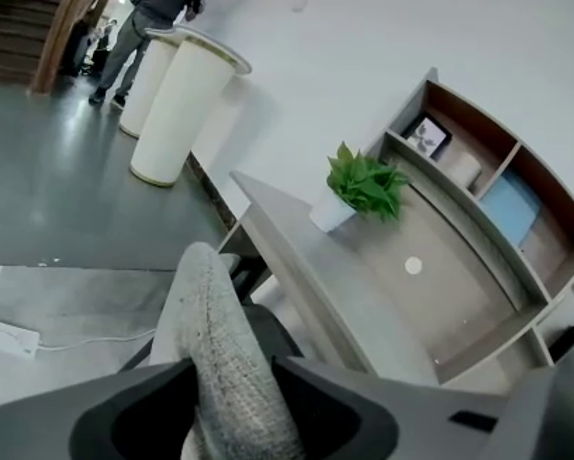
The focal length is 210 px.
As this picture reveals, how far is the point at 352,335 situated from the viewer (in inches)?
11.61

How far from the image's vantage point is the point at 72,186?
0.577m

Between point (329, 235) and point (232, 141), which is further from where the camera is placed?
point (232, 141)

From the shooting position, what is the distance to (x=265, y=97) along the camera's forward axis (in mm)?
1116

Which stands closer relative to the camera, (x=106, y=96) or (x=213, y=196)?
(x=213, y=196)

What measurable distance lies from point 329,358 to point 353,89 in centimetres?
95.5

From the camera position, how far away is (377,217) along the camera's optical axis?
727mm

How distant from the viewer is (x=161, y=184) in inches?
39.85

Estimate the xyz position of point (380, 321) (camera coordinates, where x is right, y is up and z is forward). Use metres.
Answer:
(0.203, -0.184, 0.425)

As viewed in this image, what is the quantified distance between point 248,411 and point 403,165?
777 millimetres

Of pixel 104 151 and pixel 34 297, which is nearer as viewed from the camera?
pixel 34 297

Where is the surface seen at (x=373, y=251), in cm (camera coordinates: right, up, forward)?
(28.9, -6.6, 71.6)

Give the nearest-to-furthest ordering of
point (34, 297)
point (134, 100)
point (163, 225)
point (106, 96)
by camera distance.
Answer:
1. point (34, 297)
2. point (163, 225)
3. point (134, 100)
4. point (106, 96)

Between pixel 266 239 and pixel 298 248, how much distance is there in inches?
2.96

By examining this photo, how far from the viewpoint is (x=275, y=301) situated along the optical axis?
0.894 m

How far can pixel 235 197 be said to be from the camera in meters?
1.150

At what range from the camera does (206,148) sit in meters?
1.393

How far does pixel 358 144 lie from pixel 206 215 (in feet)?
2.620

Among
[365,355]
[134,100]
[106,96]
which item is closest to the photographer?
[365,355]

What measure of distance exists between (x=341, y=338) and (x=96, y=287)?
0.688 meters

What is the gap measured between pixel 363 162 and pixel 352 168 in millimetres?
37

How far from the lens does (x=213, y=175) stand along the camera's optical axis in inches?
51.17

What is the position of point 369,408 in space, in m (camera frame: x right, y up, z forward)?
(0.027, -0.049, 0.050)
